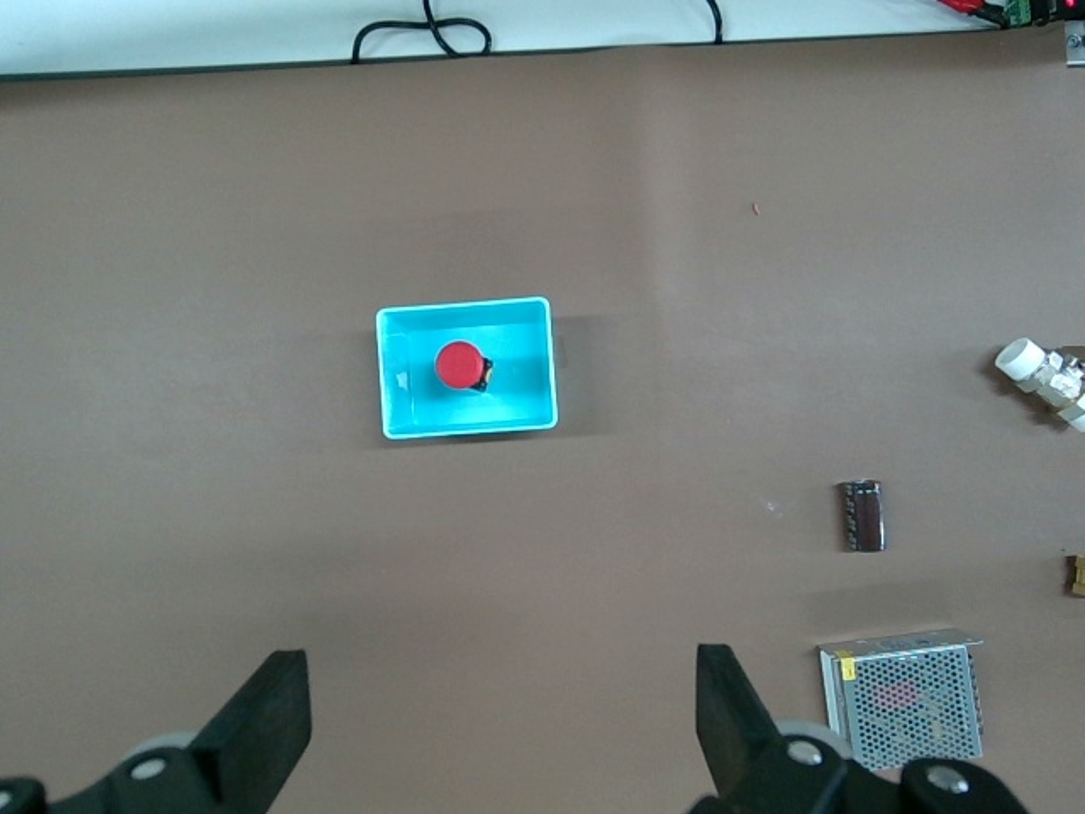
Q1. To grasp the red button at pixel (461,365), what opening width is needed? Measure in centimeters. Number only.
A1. 3.9

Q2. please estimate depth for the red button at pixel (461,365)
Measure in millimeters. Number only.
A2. 542

